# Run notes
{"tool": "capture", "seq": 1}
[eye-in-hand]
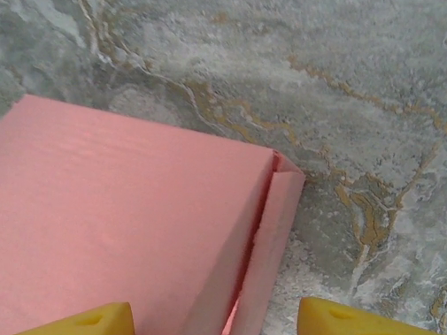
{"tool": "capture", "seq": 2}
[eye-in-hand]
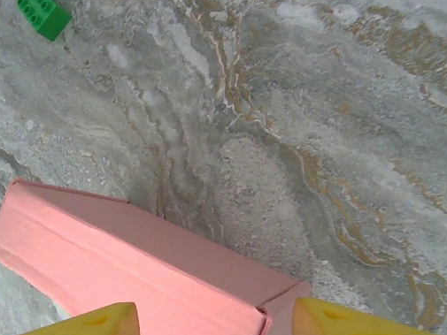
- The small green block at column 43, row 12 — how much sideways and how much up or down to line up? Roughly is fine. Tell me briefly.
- Approximately 6 in to the left and 3 in up.
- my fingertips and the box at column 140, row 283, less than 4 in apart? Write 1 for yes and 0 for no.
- 1
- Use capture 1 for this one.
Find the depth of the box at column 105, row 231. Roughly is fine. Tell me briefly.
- Looks like 5 in.
